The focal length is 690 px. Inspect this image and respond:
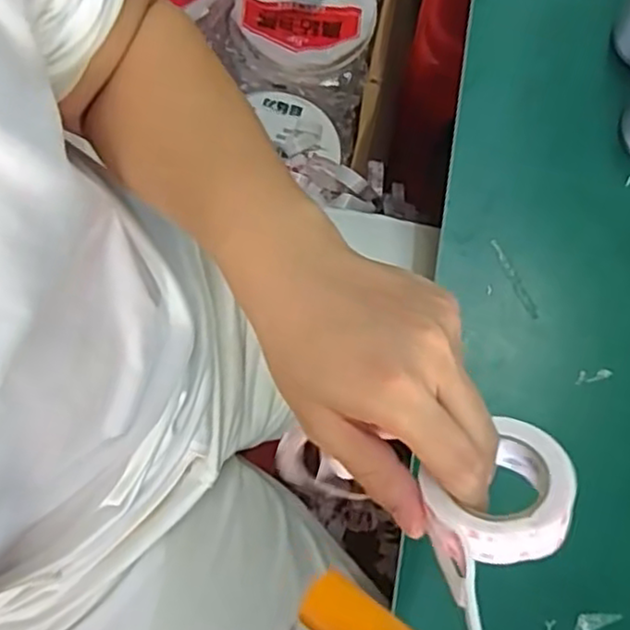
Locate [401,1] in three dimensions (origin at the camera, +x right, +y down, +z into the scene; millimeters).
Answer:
(122, -437, 947)

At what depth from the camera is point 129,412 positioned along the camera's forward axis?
408 millimetres

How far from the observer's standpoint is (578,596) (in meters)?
0.382

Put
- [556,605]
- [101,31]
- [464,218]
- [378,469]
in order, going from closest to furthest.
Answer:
[378,469]
[101,31]
[556,605]
[464,218]

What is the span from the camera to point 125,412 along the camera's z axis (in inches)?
15.90

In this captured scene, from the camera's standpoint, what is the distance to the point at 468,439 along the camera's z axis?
0.256 m

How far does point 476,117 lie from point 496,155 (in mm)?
32

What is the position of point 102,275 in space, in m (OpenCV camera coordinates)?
(-0.107, -0.020, 0.361)

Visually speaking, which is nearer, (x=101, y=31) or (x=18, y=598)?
(x=101, y=31)

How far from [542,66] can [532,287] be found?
157 millimetres

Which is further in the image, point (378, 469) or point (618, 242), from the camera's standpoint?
point (618, 242)

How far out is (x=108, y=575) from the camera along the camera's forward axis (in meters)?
0.538

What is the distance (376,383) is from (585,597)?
0.751 ft

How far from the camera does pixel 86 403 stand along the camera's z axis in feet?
1.232

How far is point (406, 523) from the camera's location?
0.883ft

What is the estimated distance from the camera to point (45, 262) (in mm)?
312

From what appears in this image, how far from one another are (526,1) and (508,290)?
0.687ft

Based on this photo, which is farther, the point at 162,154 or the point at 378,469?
the point at 162,154

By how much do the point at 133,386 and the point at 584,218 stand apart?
0.294m

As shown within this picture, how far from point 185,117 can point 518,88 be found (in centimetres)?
22.9

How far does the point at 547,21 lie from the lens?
0.461 meters

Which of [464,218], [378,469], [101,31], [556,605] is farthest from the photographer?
[464,218]

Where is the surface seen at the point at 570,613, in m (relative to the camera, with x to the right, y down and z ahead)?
(0.146, 0.170, 0.381)
